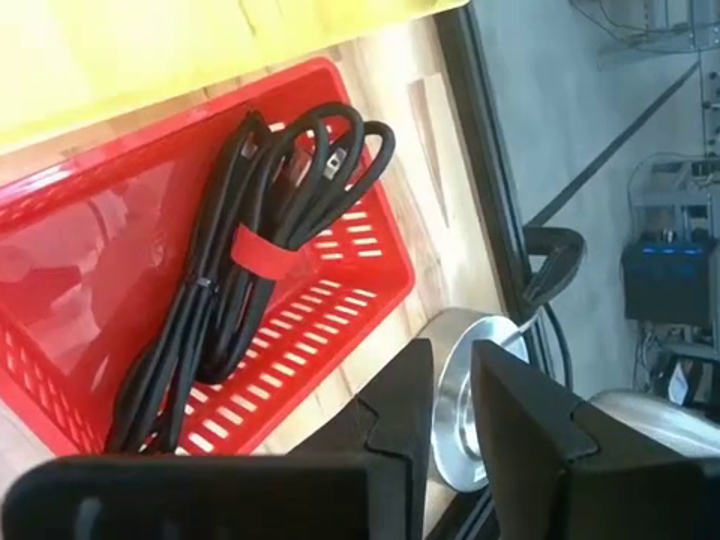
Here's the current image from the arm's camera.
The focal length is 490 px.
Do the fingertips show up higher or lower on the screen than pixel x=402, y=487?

higher

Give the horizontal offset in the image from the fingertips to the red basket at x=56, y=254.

left by 13.9 cm

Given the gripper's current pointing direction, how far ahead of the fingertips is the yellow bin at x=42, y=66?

9.1 cm

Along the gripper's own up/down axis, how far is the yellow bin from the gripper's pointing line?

up by 6.4 cm

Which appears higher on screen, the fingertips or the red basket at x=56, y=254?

the red basket at x=56, y=254

